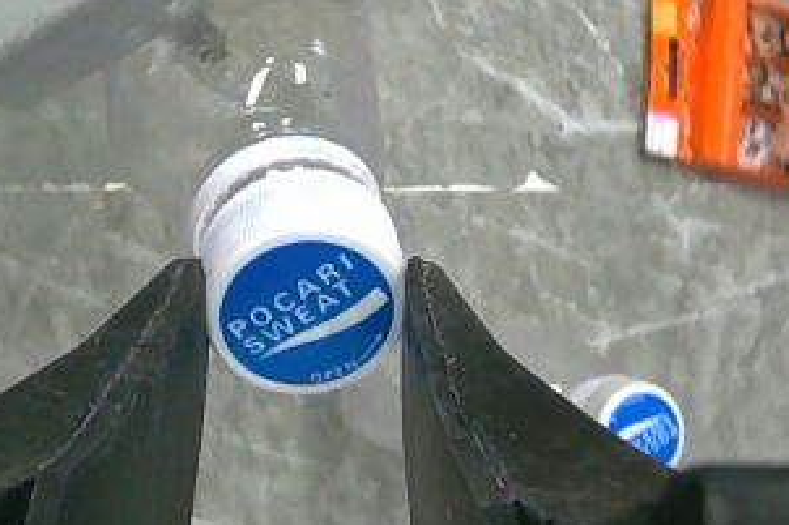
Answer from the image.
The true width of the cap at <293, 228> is 2.7 cm.
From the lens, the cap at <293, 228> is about 13.7 cm away.
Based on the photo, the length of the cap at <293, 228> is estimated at 3.8 cm.
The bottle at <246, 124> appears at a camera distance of 17.1 cm.
